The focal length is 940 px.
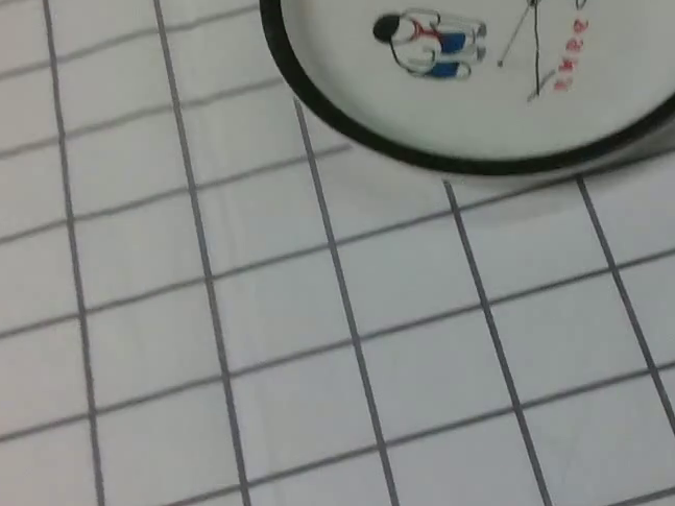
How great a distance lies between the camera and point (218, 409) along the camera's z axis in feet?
1.099

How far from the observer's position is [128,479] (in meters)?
0.331

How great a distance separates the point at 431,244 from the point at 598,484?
10.4cm

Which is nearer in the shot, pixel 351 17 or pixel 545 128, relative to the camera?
pixel 545 128

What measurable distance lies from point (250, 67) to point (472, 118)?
97mm

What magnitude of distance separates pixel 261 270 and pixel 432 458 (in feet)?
0.312

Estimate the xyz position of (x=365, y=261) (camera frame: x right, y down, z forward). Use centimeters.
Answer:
(1.0, 0.3, 34.8)

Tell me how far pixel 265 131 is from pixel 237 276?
0.204 ft

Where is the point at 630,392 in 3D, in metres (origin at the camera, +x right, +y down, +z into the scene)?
(0.099, 0.047, 0.310)

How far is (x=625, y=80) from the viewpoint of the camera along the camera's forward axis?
35.0cm

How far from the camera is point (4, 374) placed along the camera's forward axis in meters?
0.356

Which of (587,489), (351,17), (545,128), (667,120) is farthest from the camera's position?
(351,17)

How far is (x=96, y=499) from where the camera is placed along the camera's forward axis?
330 mm

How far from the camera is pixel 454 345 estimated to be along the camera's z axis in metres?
0.329

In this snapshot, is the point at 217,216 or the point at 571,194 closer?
the point at 571,194

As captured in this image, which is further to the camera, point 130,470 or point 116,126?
point 116,126

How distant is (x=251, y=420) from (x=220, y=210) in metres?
0.085

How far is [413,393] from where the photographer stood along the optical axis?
1.064 feet

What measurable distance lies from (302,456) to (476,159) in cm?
12.0

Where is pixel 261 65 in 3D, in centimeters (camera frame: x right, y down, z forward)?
(-3.1, -7.7, 39.2)

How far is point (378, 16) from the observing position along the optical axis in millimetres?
385

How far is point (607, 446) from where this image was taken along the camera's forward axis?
1.000 feet

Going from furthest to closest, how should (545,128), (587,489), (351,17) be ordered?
1. (351,17)
2. (545,128)
3. (587,489)
